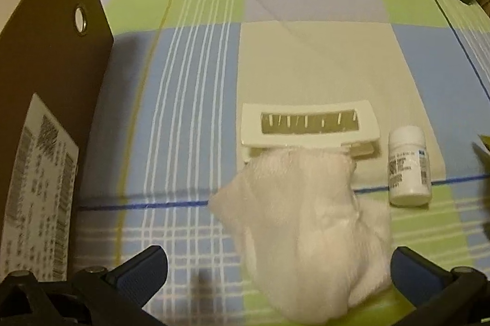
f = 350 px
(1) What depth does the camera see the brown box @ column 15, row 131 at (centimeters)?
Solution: That's 13.0 centimeters.
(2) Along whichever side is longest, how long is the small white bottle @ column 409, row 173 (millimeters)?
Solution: Probably 52 millimeters.
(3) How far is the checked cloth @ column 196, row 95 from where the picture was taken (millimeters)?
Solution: The checked cloth @ column 196, row 95 sits about 251 millimeters away.
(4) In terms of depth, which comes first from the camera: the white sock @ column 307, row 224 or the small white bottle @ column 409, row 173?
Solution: The white sock is closest.
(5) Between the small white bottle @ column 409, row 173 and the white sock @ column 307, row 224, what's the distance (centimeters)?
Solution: They're about 8.3 centimeters apart.
